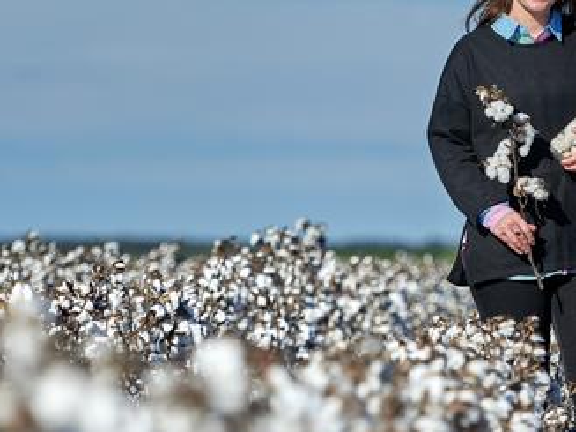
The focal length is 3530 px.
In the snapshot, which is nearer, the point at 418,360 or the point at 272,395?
the point at 272,395

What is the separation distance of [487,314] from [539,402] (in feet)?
7.27

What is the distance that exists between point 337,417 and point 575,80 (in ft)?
29.2

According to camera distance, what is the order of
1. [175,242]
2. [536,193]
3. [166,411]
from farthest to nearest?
1. [175,242]
2. [536,193]
3. [166,411]

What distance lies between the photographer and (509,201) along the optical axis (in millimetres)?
18290

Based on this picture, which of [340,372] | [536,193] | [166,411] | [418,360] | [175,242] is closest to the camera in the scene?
[166,411]

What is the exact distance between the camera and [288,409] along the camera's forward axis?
919cm

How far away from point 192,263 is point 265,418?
29.1 meters

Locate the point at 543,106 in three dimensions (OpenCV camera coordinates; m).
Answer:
(1.32, -0.56, 18.17)

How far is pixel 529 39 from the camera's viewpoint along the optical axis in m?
18.5

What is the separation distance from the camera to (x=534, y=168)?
59.2 ft

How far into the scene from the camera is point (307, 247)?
33416mm

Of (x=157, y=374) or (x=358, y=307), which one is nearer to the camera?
(x=157, y=374)

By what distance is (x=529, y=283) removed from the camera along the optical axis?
707 inches

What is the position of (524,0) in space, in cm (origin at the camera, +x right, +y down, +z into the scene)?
(122, -111, 1825)

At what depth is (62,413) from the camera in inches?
294

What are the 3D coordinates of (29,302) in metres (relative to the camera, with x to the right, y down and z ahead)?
(-1.21, 0.40, 16.48)

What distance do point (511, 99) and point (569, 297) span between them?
1.11 metres

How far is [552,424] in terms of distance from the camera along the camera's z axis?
1747cm

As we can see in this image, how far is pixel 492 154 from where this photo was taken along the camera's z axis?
18243 millimetres

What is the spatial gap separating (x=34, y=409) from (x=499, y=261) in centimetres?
1050

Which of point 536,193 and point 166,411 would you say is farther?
point 536,193

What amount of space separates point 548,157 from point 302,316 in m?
11.1
